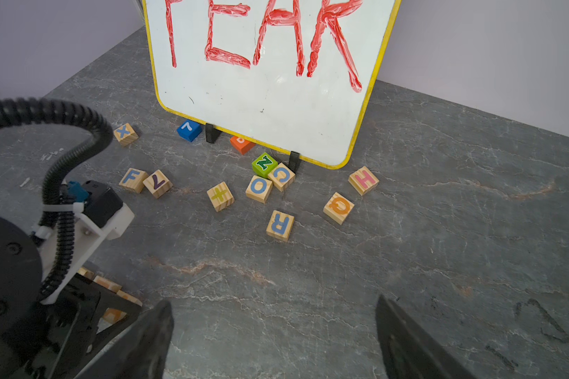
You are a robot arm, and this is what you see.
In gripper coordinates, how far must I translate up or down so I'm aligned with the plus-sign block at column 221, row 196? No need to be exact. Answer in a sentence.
For the arm to point straight at the plus-sign block at column 221, row 196, its up/down shift in the gripper's frame is 80mm down.
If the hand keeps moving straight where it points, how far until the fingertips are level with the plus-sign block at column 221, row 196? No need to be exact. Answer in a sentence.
Depth-wise, along the approach, the plus-sign block at column 221, row 196 lies in front of the fingers by 230mm.
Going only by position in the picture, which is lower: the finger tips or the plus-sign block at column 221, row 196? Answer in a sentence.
The finger tips are lower in the picture.
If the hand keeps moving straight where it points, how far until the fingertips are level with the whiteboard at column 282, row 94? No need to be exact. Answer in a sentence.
Depth-wise, along the approach, the whiteboard at column 282, row 94 lies in front of the fingers by 277mm.
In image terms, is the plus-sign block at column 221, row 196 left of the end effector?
Yes.
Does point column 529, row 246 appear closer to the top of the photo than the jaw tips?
Yes.
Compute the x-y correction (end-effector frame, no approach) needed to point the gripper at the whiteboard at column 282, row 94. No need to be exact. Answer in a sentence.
In the plane normal to the approach direction, the tool must move to align with the whiteboard at column 282, row 94 by 10mm right and 44mm up.
